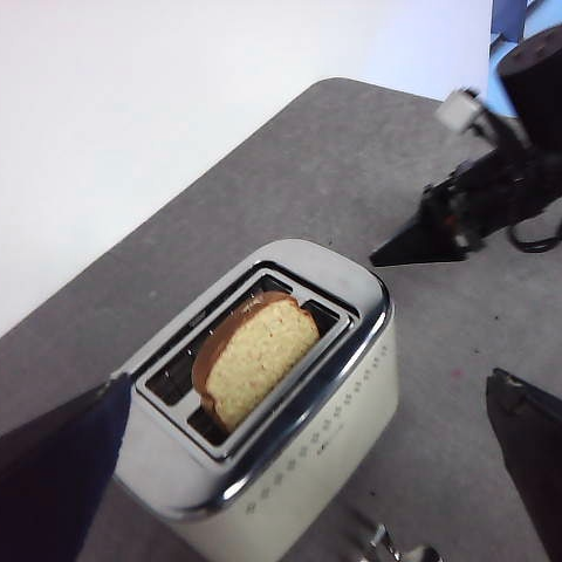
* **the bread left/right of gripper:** left
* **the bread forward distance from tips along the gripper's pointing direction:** 23.6 centimeters
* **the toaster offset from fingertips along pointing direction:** 21.8 centimeters
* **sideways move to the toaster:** right: 0.3 centimeters
